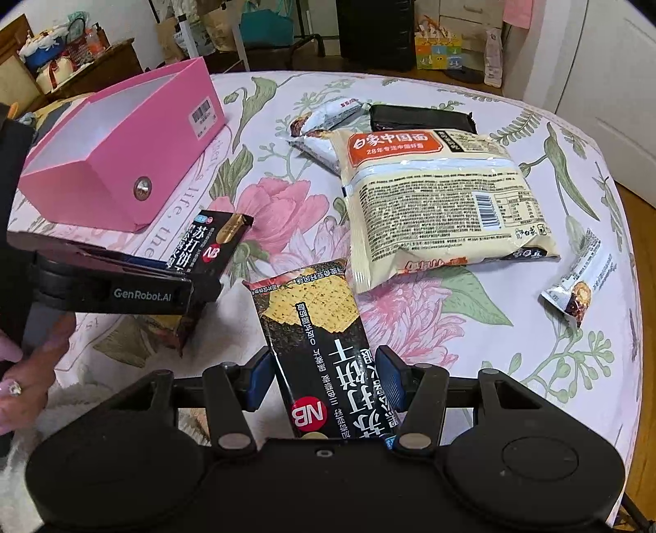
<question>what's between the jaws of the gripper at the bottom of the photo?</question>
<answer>a black snack pack with a yellow cracker pictured on it is between its jaws.</answer>
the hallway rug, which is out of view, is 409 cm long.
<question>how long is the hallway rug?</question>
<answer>409 cm</answer>
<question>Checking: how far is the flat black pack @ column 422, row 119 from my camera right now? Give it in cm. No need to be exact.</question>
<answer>29 cm</answer>
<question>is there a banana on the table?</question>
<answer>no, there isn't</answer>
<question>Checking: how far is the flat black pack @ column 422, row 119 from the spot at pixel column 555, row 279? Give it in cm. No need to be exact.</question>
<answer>22 cm</answer>
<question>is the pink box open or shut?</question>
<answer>open</answer>
